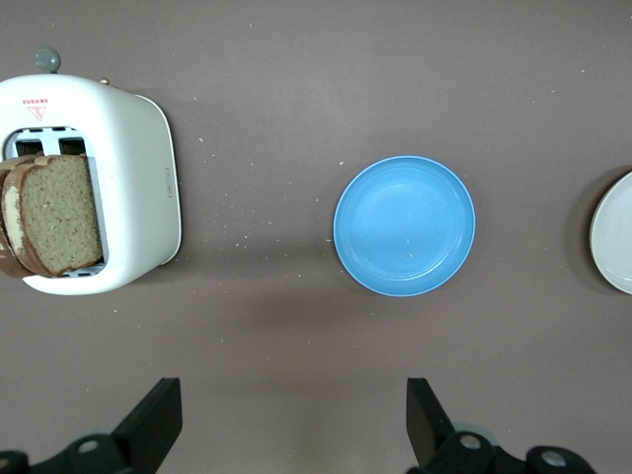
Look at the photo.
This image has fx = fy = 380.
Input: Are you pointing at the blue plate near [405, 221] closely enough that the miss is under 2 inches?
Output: no
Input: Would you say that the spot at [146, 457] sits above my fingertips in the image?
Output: no
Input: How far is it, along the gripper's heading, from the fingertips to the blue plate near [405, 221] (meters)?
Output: 0.389 meters
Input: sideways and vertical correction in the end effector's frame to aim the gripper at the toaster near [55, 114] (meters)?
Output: 0.242 meters to the left / 0.166 meters up
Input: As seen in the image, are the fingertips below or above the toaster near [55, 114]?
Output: below
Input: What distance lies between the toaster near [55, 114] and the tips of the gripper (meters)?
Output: 0.363 meters
